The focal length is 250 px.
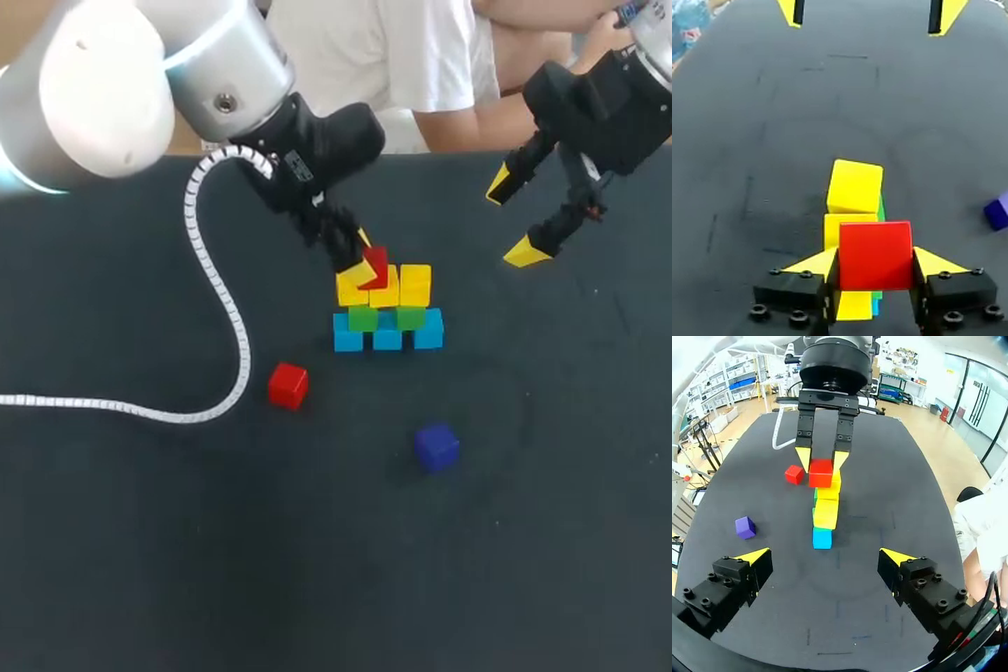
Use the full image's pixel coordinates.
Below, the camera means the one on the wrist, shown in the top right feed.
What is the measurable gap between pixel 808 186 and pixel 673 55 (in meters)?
1.98

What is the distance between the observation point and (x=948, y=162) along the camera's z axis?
10.00 inches

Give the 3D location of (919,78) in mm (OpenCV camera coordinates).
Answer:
(107, -124, 313)

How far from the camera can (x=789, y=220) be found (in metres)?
0.23

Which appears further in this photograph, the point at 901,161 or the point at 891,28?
the point at 891,28

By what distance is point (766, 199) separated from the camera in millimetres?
239

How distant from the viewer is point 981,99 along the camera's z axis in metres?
0.30

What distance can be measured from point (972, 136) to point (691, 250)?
34.4cm

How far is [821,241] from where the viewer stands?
0.22 metres

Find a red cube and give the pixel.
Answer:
(875, 249)

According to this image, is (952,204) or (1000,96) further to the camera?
(1000,96)

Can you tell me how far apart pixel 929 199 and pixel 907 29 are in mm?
303

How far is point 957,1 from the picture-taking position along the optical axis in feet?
0.37

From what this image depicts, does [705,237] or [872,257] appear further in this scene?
[705,237]

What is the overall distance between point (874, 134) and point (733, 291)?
0.22 m

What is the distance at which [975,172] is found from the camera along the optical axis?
0.25 m

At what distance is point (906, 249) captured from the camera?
0.10m

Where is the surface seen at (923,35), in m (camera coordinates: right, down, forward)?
(0.138, -0.227, 0.362)
